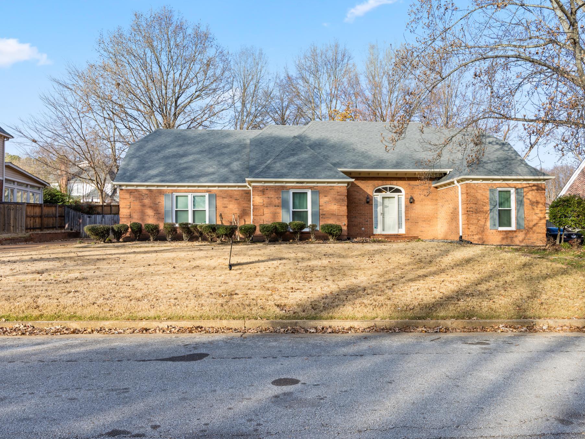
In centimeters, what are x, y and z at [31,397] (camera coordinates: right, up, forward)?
(-251, -172, 449)

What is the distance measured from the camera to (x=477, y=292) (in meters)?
9.98

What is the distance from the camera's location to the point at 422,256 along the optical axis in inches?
584

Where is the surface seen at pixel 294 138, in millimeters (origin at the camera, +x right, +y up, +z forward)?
(129, 4069, 23309)

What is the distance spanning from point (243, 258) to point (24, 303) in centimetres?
660

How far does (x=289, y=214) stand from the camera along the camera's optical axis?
2078cm

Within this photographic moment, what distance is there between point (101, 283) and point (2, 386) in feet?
20.0

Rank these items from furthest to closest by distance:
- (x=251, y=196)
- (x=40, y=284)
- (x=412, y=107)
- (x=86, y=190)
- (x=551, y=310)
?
(x=86, y=190) → (x=251, y=196) → (x=412, y=107) → (x=40, y=284) → (x=551, y=310)

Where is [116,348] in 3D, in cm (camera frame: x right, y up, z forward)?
(-244, -179, 647)

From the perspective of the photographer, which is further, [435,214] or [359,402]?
[435,214]

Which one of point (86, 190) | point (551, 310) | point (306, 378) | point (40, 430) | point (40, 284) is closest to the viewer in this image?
point (40, 430)

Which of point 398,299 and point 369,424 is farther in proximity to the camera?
point 398,299

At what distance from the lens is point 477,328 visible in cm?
776

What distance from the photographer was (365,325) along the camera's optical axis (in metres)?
7.75

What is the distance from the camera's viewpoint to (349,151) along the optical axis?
23.1m

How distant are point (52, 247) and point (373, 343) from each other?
1570cm

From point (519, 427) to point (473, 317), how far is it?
463 cm

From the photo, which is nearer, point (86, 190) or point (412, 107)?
point (412, 107)

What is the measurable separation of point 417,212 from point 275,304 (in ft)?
49.8

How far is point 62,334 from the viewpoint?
24.5 ft

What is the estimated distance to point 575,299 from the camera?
9374mm

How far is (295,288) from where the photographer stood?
33.8 feet

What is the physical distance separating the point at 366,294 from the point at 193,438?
664cm
